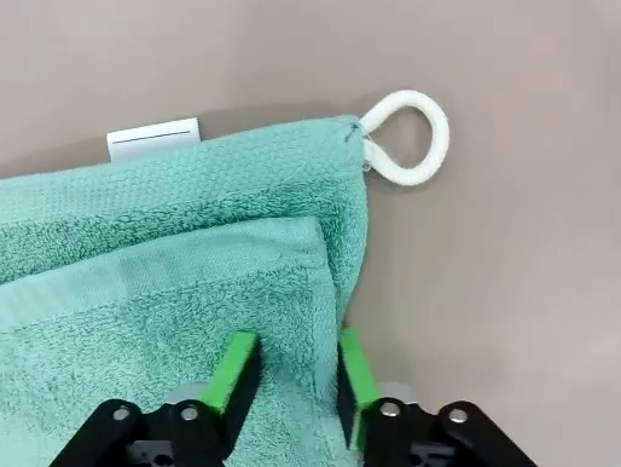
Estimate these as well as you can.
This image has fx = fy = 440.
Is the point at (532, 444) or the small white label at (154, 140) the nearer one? The small white label at (154, 140)
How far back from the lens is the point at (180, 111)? 128 millimeters
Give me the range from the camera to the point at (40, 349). 138 millimeters
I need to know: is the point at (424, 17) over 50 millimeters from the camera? Yes
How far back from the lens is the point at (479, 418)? 96 millimeters
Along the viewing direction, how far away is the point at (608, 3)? 121 millimeters
